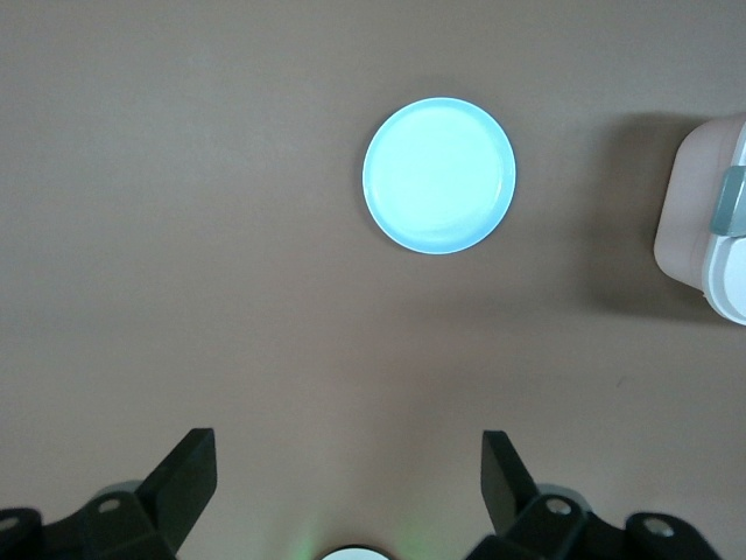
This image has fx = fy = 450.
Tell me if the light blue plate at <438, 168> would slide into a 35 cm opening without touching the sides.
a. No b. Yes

b

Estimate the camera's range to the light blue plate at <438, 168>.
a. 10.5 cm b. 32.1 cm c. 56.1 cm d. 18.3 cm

c

